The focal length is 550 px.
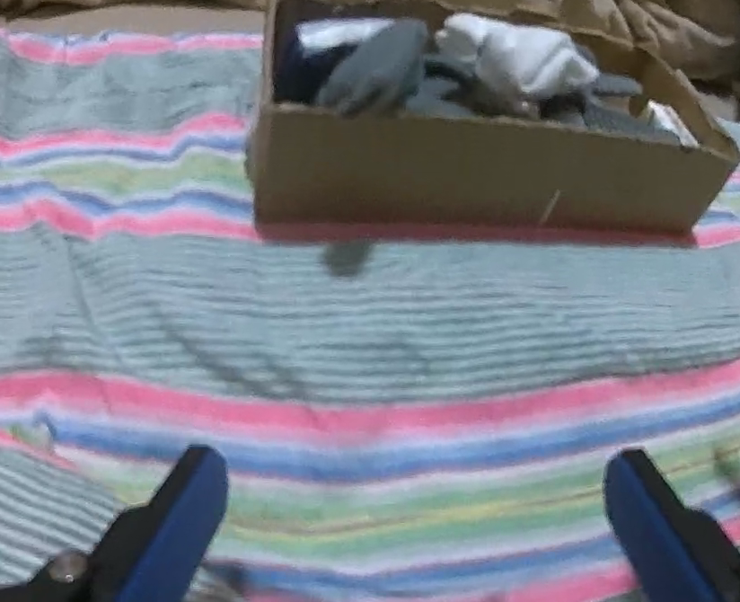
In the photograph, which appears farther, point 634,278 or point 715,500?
point 634,278

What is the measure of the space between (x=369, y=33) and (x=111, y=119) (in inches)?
6.76

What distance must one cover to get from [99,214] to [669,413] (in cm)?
29.1

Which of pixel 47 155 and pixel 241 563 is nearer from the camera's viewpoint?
pixel 241 563

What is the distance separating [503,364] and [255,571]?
0.13m

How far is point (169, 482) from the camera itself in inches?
3.86

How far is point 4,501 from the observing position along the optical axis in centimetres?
12.7

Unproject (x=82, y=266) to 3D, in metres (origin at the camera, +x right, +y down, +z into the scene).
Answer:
(-0.129, -0.016, 0.223)

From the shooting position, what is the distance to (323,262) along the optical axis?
239 millimetres

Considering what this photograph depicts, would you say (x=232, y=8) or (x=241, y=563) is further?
(x=232, y=8)

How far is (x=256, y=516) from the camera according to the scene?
0.599 feet

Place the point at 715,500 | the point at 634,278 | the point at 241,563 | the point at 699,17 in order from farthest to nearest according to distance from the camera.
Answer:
1. the point at 699,17
2. the point at 634,278
3. the point at 715,500
4. the point at 241,563

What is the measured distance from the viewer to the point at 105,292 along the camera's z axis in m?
0.21

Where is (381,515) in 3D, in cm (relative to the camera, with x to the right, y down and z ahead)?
(0.3, 7.9, 19.2)

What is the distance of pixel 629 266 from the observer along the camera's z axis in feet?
0.87

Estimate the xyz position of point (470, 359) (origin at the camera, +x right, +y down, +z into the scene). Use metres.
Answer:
(0.041, 0.024, 0.222)

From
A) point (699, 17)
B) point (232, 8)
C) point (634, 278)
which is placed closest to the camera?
point (634, 278)

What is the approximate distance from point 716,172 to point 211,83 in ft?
0.98

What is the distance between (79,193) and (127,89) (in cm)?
9.9

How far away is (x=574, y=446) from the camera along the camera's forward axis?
0.22 metres

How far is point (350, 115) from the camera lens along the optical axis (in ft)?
0.67

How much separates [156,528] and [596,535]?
18.1 cm

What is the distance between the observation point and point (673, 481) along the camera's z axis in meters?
0.21
